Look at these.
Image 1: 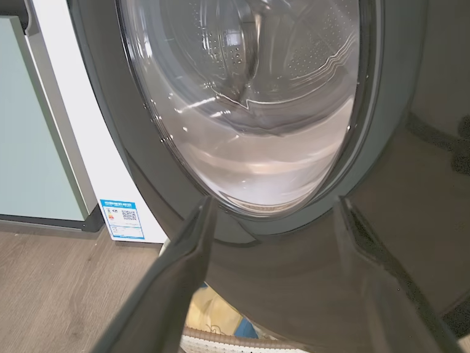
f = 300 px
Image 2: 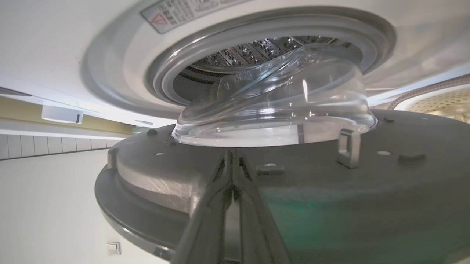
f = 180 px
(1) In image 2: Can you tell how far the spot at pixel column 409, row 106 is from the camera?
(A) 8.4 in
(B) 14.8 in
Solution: (B) 14.8 in
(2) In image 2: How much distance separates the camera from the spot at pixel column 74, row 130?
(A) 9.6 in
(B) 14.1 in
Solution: (B) 14.1 in
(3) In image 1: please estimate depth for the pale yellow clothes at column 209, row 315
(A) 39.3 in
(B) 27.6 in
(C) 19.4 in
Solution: (C) 19.4 in
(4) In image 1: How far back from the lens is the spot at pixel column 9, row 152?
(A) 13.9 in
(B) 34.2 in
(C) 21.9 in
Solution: (C) 21.9 in
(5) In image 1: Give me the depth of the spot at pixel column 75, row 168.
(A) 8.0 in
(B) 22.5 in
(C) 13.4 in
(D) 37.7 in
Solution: (B) 22.5 in
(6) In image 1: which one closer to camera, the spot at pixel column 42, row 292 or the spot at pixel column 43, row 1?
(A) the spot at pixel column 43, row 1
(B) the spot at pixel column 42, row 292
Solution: (A) the spot at pixel column 43, row 1
